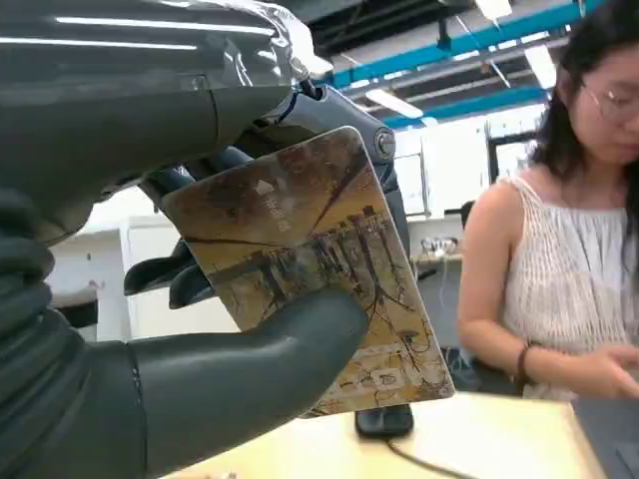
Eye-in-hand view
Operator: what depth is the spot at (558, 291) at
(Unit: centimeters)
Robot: About 60.5 cm
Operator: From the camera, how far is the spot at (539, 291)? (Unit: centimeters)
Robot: About 61.8 cm
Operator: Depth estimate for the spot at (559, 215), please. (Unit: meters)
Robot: About 0.614 m
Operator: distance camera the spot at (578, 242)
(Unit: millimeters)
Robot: About 598 mm
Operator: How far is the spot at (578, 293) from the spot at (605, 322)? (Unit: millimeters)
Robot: About 52 mm
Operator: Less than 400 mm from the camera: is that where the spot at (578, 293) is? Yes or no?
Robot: No
